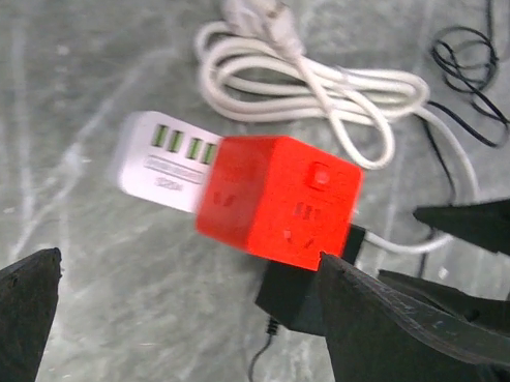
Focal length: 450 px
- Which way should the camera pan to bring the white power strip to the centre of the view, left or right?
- Left
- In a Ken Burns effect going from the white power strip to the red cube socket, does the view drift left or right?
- Right
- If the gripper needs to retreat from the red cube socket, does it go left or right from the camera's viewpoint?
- Left
